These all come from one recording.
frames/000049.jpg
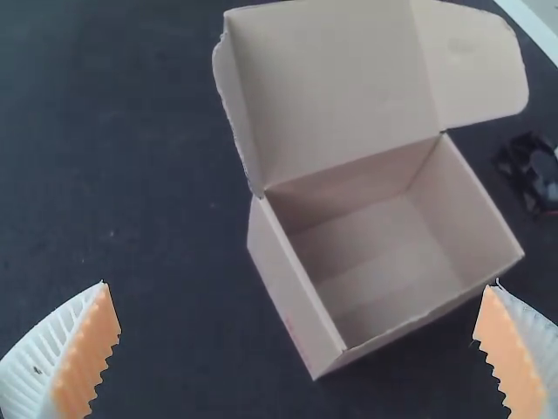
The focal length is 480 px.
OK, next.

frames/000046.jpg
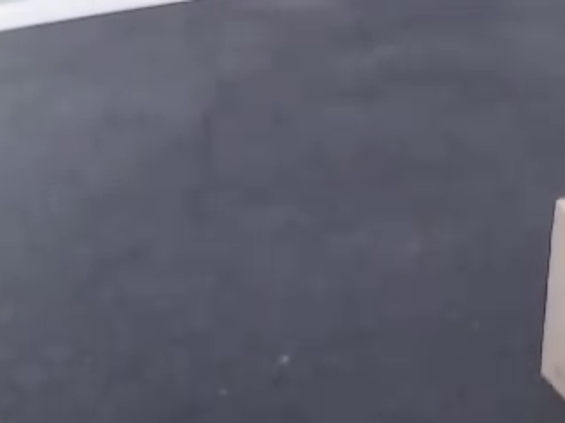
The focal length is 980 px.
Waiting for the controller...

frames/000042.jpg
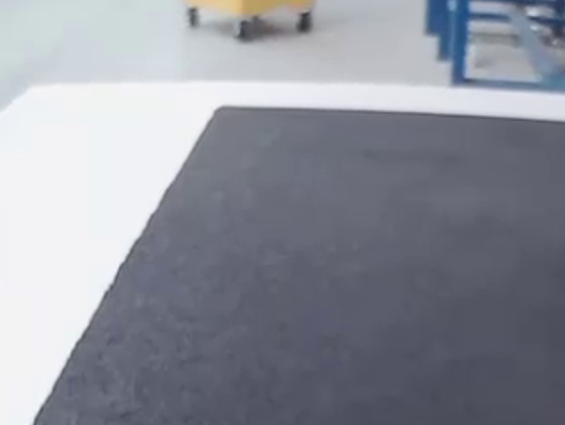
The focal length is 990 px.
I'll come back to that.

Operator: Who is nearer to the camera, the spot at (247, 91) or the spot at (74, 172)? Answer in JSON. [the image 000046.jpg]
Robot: {"value": "spot at (74, 172)"}
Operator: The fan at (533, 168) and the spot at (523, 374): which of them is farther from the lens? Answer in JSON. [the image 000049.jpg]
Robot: {"value": "fan at (533, 168)"}
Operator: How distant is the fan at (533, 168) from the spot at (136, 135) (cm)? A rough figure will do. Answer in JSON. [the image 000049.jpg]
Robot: {"value_cm": 44}
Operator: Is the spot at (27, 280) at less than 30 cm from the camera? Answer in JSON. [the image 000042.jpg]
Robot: {"value": false}
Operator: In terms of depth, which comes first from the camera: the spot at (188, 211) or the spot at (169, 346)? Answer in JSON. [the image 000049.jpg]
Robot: {"value": "spot at (169, 346)"}
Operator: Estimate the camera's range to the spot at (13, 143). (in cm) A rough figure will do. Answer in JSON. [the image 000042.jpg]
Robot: {"value_cm": 90}
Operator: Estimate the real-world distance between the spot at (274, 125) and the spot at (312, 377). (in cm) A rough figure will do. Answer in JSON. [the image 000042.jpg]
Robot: {"value_cm": 45}
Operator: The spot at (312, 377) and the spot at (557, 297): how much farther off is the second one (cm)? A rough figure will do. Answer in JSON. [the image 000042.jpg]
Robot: {"value_cm": 8}
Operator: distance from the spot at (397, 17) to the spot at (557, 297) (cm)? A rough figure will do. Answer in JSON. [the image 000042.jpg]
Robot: {"value_cm": 444}
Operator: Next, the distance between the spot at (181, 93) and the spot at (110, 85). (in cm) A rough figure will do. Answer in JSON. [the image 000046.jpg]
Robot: {"value_cm": 6}
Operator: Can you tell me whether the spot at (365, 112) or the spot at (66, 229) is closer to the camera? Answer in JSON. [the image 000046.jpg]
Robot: {"value": "spot at (66, 229)"}
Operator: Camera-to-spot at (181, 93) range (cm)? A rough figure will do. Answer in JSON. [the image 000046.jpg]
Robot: {"value_cm": 74}
